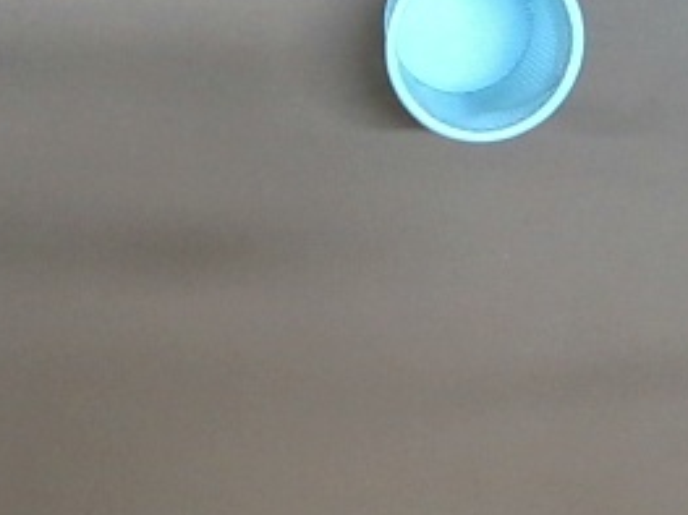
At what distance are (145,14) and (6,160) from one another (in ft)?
0.392

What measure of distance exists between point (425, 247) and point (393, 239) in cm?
1.9

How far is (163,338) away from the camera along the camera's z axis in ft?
2.017

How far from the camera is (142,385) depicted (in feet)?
2.051

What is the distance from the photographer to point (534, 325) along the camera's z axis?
607mm

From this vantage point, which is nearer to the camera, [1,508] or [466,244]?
[466,244]

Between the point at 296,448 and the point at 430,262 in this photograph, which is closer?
the point at 430,262

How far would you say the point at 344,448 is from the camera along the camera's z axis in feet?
2.089

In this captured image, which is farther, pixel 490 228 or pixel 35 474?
pixel 35 474

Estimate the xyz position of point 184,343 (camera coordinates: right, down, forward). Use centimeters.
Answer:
(-9.7, 5.2, 61.6)

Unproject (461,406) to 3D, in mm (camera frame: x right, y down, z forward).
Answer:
(72, 91, 625)

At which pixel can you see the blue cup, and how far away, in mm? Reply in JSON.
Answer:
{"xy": [487, 40], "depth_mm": 547}

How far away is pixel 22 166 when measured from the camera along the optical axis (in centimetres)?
58.0

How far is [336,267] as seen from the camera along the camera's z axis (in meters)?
0.597

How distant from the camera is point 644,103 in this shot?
1.841 ft

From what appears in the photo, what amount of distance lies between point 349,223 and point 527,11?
0.154 metres

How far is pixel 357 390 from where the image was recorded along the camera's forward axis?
0.623m

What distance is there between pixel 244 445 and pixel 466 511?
0.484ft
